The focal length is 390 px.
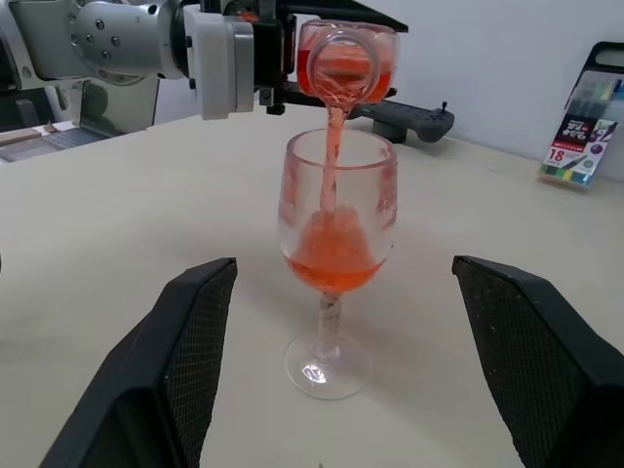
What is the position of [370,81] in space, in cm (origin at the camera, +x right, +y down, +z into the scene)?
(3.5, -8.3, 20.8)

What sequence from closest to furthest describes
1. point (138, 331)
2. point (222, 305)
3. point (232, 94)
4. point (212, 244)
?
point (138, 331), point (222, 305), point (232, 94), point (212, 244)

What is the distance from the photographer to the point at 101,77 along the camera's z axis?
245mm

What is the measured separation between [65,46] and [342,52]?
0.173 m

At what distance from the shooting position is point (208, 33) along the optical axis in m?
0.176

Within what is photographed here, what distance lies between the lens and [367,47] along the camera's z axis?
200mm

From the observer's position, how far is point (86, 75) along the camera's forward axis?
24.6 centimetres

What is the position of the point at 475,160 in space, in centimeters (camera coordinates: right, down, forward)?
(27.6, -12.1, 62.7)

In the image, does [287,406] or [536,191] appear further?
[536,191]

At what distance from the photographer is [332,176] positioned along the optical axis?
0.188 m

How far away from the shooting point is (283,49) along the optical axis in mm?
218

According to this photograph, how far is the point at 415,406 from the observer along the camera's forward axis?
0.256 m

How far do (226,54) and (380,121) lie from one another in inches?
20.81

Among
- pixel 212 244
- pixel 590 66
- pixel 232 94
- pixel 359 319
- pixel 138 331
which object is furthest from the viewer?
pixel 590 66

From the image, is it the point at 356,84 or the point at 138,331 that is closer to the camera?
the point at 138,331

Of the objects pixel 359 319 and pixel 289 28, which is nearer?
pixel 289 28

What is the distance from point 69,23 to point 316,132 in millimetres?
163

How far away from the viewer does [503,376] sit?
7.8cm

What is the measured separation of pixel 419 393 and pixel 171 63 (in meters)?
0.270

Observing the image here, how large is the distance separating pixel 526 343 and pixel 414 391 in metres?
0.216

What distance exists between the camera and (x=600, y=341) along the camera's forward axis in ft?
0.204

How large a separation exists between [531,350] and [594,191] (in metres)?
0.606

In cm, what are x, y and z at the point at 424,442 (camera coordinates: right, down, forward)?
(7.3, 12.9, 23.5)
